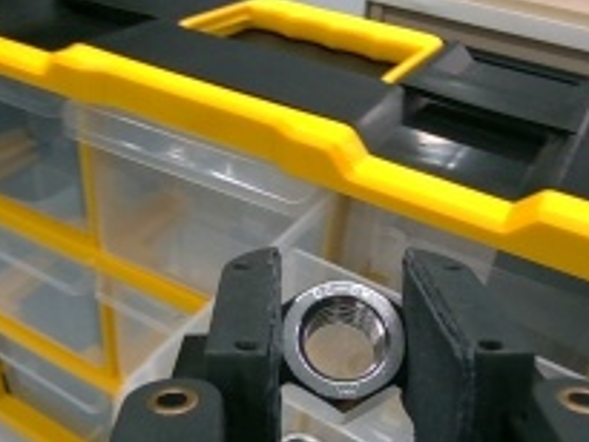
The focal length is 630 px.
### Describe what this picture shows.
A black gripper holds a metal nut in front of a black and yellow storage organizer with clear plastic drawers.

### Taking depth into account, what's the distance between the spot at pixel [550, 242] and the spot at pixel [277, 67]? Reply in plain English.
Approximately 13.1 cm.

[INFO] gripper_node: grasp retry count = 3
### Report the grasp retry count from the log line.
3 retries

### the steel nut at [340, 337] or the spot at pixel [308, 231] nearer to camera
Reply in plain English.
The closer one is the steel nut at [340, 337].

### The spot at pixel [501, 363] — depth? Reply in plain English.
7.3 cm from the camera.

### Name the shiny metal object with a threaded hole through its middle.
It is a metal nut.

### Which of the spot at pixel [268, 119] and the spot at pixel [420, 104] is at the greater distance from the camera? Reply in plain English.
The spot at pixel [420, 104].

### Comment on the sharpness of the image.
The image is somewhat soft and low in resolution, with little fine detail.

